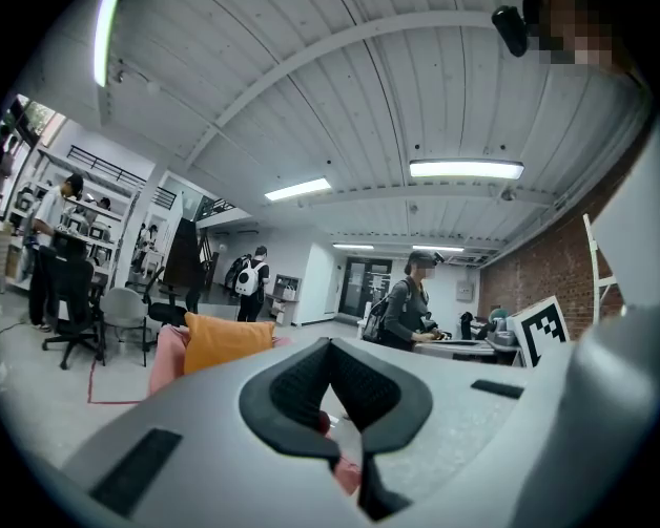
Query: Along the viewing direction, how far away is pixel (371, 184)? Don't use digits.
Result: Two hundred thirty-two centimetres.
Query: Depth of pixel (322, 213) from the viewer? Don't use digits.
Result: Three hundred sixty-four centimetres.
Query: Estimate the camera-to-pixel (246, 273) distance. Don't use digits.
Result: Two hundred thirty-five centimetres.
